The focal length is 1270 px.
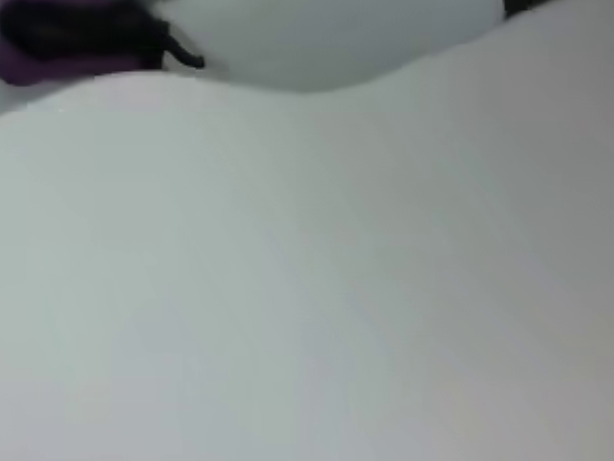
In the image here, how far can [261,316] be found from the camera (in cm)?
28.3

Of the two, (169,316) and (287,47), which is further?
(287,47)

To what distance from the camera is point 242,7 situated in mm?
872

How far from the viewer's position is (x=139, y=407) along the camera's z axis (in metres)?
0.273

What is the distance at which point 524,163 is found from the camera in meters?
0.303

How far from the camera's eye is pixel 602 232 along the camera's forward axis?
0.302 m

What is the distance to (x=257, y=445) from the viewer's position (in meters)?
0.277

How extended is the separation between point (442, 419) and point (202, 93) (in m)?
0.091

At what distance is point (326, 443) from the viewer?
280 mm

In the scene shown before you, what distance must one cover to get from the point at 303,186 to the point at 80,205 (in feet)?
0.167

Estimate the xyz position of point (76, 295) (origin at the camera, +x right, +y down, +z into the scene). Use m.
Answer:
(-0.050, 0.014, 0.276)

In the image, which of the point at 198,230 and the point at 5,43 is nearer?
the point at 198,230

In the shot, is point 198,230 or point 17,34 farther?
point 17,34

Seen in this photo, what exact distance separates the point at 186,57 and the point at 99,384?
58.1 centimetres

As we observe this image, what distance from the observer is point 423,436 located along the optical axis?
0.932 feet

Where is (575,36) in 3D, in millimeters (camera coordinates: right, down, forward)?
(63, -46, 312)

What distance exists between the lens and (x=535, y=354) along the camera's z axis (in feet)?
0.962

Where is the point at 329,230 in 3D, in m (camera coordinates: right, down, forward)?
(0.005, 0.000, 0.290)

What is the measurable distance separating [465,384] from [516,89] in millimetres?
71

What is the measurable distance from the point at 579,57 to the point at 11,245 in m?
0.141

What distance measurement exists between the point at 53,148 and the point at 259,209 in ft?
0.159
